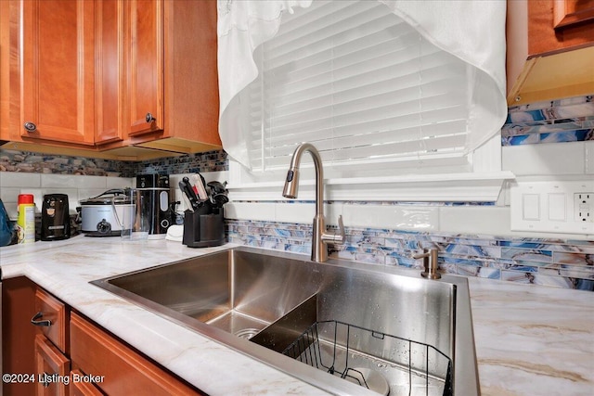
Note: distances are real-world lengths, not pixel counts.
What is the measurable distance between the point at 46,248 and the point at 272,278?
1033 millimetres

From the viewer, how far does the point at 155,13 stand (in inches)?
44.5

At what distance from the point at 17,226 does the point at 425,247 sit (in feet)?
5.93

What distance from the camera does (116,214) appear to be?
4.71 feet

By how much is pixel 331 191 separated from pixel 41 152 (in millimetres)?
1607

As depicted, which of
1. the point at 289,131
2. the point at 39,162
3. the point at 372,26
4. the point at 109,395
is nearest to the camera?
the point at 109,395

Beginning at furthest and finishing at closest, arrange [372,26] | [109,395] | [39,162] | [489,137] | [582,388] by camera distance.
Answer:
[39,162] → [372,26] → [489,137] → [109,395] → [582,388]

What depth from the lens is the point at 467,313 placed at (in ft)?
1.80

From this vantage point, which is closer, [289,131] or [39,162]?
[289,131]

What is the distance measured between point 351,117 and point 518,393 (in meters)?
0.88

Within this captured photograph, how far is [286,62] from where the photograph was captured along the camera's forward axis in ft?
3.84

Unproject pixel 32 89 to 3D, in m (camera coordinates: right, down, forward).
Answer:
(-1.18, -0.48, 1.23)

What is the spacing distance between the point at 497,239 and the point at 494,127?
0.30 metres

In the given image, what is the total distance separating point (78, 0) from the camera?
1.38 m

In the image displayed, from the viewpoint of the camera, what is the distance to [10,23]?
120 cm

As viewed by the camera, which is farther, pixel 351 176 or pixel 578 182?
pixel 351 176

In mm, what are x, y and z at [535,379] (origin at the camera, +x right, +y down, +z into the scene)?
(301, 229, 350)

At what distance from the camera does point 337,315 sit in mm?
820

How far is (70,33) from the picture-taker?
53.7 inches

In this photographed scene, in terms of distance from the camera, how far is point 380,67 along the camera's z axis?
0.96 metres

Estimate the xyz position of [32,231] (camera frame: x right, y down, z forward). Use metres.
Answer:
(-1.30, 0.16, 1.36)

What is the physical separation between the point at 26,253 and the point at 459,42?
164 cm
